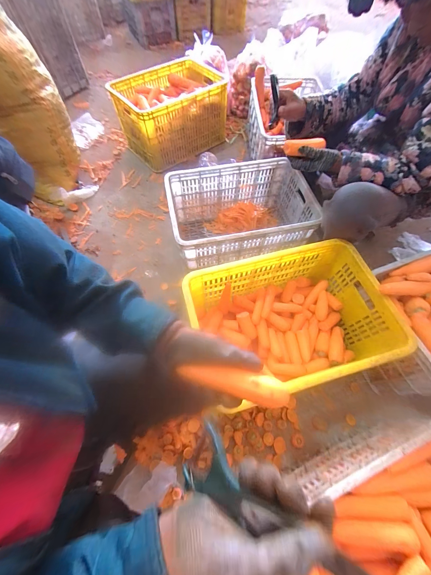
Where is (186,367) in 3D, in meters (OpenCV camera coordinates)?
(-0.037, 0.105, 0.294)

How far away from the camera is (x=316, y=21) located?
6.013 ft

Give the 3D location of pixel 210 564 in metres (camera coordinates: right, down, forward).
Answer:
(-0.004, 0.192, 0.155)

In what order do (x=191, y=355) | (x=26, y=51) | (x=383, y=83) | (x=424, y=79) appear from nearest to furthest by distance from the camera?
(x=191, y=355)
(x=424, y=79)
(x=383, y=83)
(x=26, y=51)

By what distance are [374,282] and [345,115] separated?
61.6 cm

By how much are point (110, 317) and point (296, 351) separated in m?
0.59

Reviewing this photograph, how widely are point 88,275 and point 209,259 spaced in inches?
21.96

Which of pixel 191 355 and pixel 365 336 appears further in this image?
pixel 365 336

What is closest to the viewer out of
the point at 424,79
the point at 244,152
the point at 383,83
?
the point at 424,79

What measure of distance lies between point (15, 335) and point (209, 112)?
1493mm

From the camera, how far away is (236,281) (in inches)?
29.37

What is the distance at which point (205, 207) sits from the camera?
1.07 meters

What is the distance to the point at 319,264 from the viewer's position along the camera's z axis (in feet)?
2.67

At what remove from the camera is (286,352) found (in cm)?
71.2

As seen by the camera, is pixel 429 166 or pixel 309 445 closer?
pixel 429 166

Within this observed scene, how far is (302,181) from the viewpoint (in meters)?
0.88

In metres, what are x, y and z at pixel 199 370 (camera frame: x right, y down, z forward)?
(-0.021, 0.108, 0.291)

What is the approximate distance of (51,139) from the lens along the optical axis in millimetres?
1092

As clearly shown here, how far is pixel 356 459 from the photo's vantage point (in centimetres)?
54.3

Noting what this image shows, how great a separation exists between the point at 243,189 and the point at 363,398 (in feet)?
3.15

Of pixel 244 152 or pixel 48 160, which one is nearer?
pixel 48 160

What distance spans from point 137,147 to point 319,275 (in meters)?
1.30

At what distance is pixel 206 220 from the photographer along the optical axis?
111.0 centimetres
